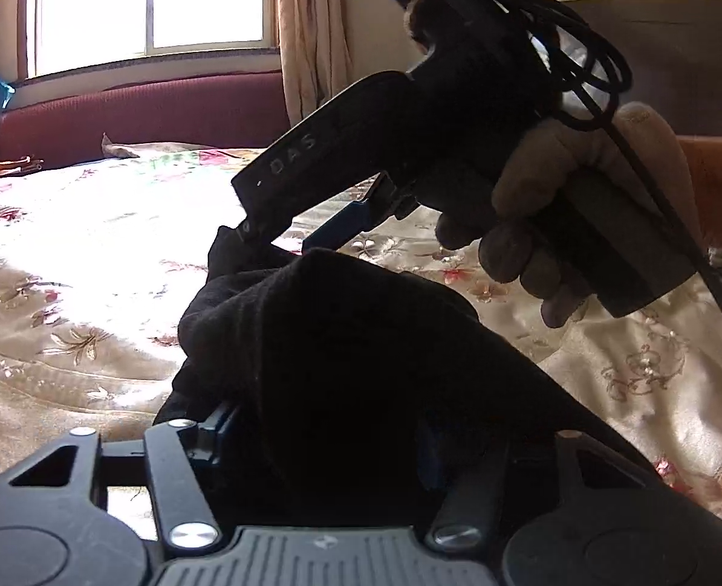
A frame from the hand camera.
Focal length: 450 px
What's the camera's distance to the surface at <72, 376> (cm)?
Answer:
27.2cm
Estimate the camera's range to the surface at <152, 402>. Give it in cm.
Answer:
26.0cm
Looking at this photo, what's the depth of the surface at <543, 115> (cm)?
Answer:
15.7cm
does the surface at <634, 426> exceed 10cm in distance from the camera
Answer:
Yes
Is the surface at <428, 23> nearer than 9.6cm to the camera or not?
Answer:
No
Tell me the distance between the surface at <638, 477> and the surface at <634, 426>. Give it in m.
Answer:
0.239m
